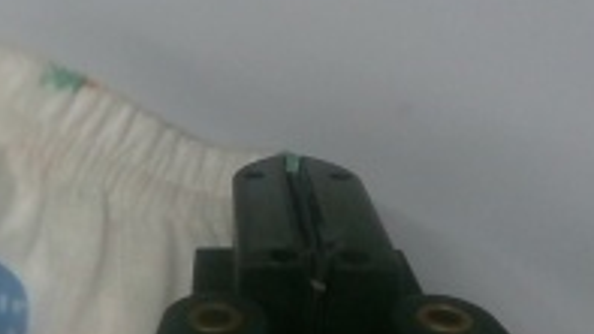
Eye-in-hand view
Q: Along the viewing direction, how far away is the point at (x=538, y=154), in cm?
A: About 14 cm
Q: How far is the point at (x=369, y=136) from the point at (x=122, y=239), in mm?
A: About 60 mm
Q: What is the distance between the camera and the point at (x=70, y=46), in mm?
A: About 149 mm
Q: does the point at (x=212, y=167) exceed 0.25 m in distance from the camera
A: No
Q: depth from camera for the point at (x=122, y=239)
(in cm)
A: About 11 cm
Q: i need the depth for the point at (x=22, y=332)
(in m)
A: About 0.09 m
